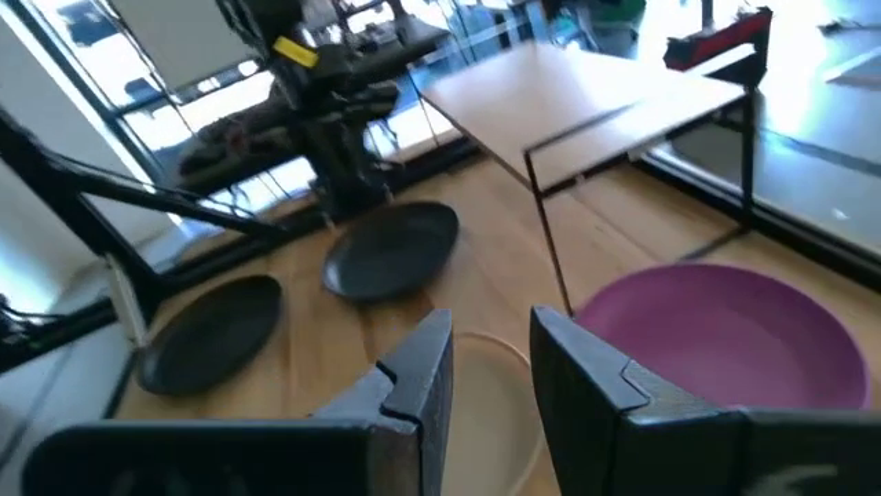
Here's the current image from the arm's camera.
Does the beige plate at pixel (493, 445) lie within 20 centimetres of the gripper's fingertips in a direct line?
no
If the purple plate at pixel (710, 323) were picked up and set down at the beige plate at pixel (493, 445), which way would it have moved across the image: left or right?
left
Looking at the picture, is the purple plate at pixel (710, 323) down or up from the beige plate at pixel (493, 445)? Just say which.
up
